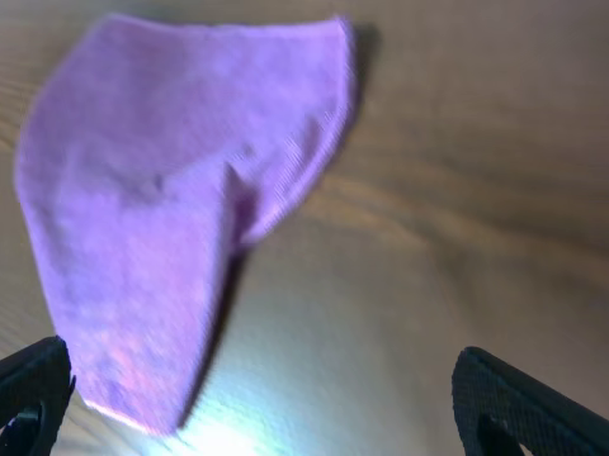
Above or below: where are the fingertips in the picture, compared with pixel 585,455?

above

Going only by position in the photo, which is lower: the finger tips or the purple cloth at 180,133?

the finger tips

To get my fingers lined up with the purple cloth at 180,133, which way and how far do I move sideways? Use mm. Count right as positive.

-61

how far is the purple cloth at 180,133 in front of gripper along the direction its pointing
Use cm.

23.8

